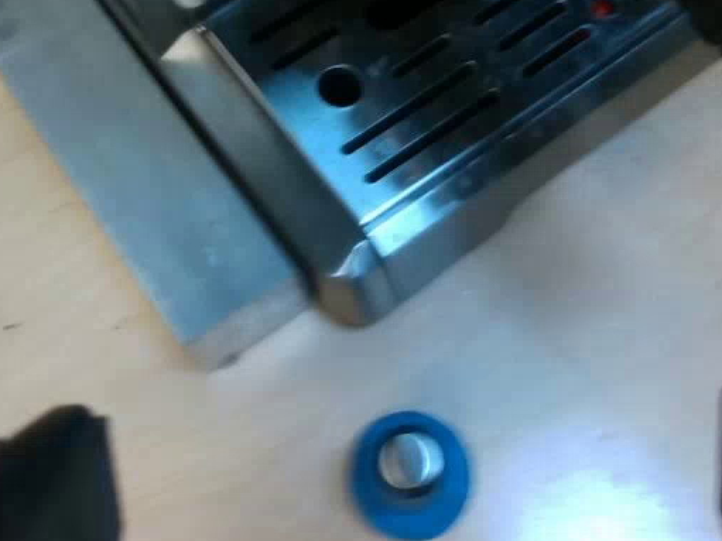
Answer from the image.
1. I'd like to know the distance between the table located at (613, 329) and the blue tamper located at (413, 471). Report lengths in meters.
Roughly 0.13 meters in a straight line.
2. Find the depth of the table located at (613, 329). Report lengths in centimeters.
I'd say 37 centimeters.
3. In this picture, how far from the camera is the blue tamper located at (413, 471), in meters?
It's about 0.29 meters away.
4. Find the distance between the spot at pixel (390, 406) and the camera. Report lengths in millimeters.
Its depth is about 363 millimeters.
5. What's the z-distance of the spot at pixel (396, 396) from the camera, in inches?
About 14 inches.
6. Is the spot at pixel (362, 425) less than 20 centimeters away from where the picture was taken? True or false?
False.
